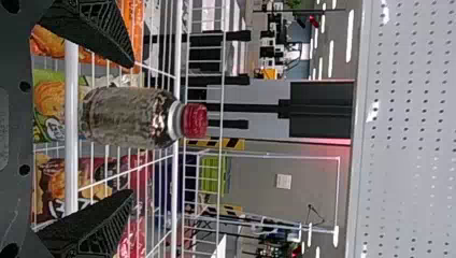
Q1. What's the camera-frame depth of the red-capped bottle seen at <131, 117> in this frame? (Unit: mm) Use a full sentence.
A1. The distance from the camera to the red-capped bottle seen at <131, 117> is 225 millimeters.

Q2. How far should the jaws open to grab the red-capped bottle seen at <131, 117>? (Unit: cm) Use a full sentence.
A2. The estimated width of the red-capped bottle seen at <131, 117> is 6 centimeters.

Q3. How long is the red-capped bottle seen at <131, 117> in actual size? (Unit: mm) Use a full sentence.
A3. The overall length of the red-capped bottle seen at <131, 117> works out to 131 millimeters.

